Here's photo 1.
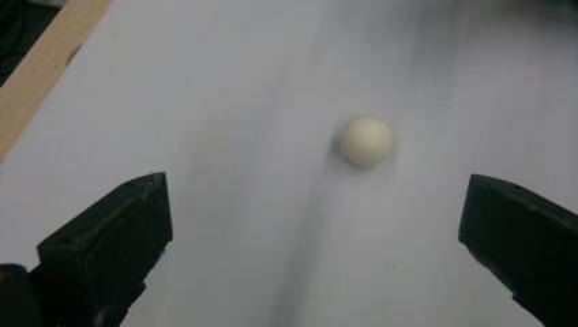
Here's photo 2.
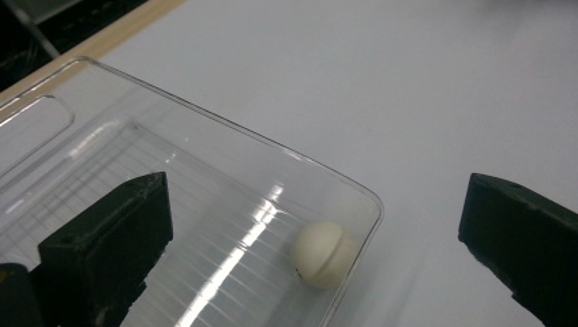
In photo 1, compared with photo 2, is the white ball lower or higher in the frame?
higher
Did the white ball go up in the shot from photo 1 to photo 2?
no
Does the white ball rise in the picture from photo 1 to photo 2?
no
